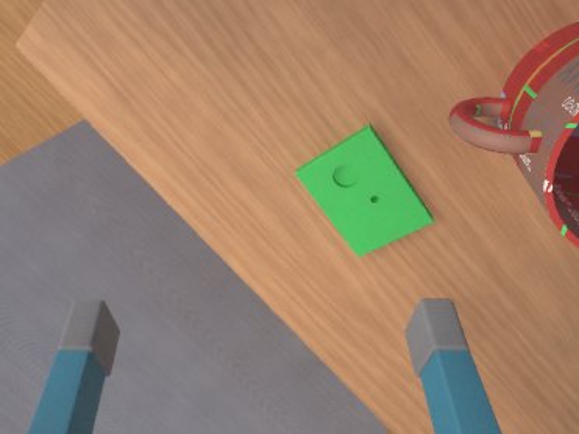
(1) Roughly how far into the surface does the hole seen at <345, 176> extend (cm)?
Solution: 0.4 centimeters
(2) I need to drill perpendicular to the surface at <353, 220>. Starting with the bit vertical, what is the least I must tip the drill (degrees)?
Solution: 0 degrees
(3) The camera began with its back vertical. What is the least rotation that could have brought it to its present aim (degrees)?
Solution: 59 degrees
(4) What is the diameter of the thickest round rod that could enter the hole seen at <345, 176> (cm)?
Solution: 1.6 centimeters
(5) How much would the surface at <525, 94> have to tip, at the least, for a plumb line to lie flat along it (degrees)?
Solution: 1 degree
